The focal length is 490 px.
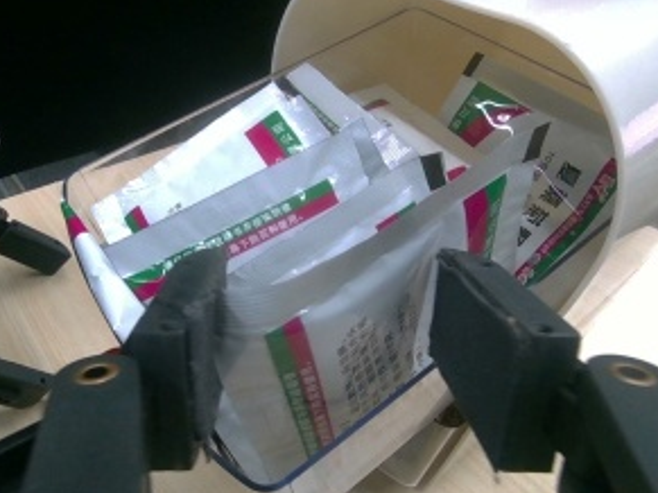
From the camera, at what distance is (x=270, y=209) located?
12.3 centimetres

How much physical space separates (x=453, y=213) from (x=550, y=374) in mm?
35

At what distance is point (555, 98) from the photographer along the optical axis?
0.18m

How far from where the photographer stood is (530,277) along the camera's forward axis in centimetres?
17.7

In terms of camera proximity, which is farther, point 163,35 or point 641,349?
point 163,35

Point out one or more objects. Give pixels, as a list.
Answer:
- clear drawer (148, 168)

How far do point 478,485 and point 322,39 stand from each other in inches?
8.69

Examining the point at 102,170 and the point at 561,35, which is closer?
the point at 561,35

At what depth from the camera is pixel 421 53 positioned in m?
0.21

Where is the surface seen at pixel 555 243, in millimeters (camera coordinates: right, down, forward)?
(78, -1, 177)

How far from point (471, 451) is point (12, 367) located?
9.12 inches

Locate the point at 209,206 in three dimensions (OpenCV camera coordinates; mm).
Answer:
(-30, -10, 120)

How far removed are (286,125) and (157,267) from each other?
0.225 ft

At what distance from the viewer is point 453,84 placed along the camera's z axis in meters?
0.20

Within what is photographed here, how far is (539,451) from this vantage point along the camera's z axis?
0.08m

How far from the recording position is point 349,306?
0.345 feet

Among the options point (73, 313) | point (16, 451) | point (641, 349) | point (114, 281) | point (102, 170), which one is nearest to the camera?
point (16, 451)

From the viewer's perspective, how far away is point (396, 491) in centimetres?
24.0
